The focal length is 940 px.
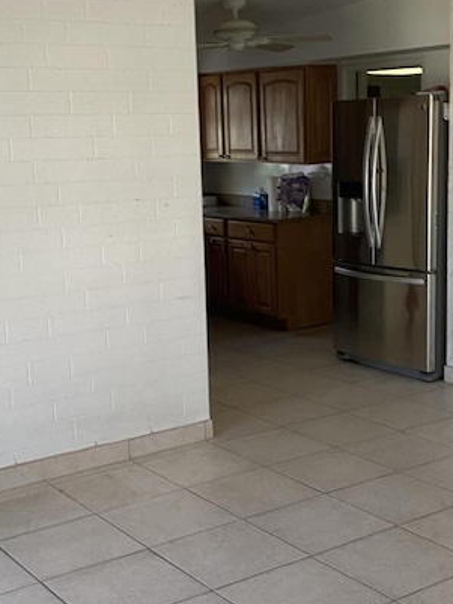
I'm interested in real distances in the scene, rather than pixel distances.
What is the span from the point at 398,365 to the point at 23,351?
2.60 meters

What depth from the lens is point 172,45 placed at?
4345 mm

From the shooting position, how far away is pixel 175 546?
136 inches

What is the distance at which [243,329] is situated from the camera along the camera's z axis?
7400mm

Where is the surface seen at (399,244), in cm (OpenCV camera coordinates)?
(104, -34, 562)

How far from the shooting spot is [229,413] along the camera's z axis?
5.17 m

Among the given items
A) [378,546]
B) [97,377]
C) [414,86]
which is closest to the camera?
[378,546]

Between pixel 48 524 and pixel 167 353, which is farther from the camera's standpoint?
pixel 167 353

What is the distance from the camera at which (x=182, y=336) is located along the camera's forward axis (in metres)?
4.56

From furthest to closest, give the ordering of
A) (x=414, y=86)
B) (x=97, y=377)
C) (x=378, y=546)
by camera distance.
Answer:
(x=414, y=86) > (x=97, y=377) > (x=378, y=546)

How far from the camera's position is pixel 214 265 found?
7721 millimetres

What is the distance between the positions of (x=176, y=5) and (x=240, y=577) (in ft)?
8.47

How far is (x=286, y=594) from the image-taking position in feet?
10.0

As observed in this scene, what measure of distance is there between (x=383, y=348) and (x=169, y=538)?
2698 mm

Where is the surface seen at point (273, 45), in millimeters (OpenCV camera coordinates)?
(342, -1865, 6839)

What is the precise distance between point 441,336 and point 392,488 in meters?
1.84

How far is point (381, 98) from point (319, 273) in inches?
81.0

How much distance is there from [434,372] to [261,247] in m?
1.99

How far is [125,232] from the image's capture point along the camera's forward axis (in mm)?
4312

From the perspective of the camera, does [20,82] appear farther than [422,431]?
No

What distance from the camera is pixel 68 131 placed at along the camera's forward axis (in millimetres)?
4096

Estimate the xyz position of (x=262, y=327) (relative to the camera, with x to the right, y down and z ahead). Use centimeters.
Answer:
(29, 20, 743)
